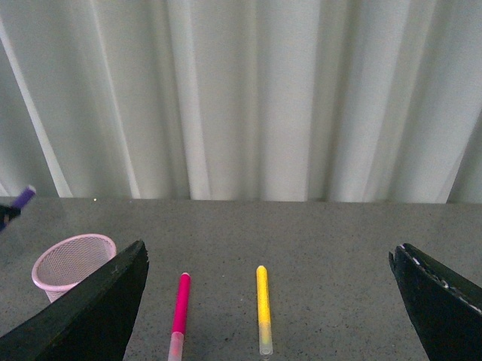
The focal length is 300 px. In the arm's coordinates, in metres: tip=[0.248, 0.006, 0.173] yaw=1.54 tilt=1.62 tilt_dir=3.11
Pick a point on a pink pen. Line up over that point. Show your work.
Pink pen: at (184, 281)
Spot straight below the gripper: below the picture
Gap right in the picture ≈ -0.101 m
Gap up in the picture ≈ 0.252 m
Picture right, in the arm's axes = (cos(yaw), sin(yaw)) = (cos(1.54), sin(1.54)) = (0.031, 1.000)
Picture up, in the arm's axes = (-sin(yaw), cos(yaw)) = (-1.000, 0.031)
Move = gap right × picture right + gap up × picture up = -0.101 × (0.031, 1.000) + 0.252 × (-1.000, 0.031) = (-0.255, -0.093) m
Goal = tip + move = (0.248, 0.006) + (-0.255, -0.093) = (-0.007, -0.087) m
Length of the move = √((-0.255)² + (-0.093)²) = 0.271 m
Lined up before the move (within 0.02 m)? 0.271 ≥ 0.02, so no
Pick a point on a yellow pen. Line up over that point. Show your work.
Yellow pen: at (261, 274)
Spot straight below the gripper: below the picture
Gap right in the picture ≈ 0.014 m
Gap up in the picture ≈ 0.261 m
Picture right, in the arm's axes = (cos(yaw), sin(yaw)) = (cos(1.54), sin(1.54)) = (0.031, 1.000)
Picture up, in the arm's axes = (-sin(yaw), cos(yaw)) = (-1.000, 0.031)
Move = gap right × picture right + gap up × picture up = 0.014 × (0.031, 1.000) + 0.261 × (-1.000, 0.031) = (-0.261, 0.022) m
Goal = tip + move = (0.248, 0.006) + (-0.261, 0.022) = (-0.013, 0.028) m
Length of the move = √((-0.261)² + 0.022²) = 0.262 m
Lined up before the move (within 0.02 m)? 0.262 ≥ 0.02, so no
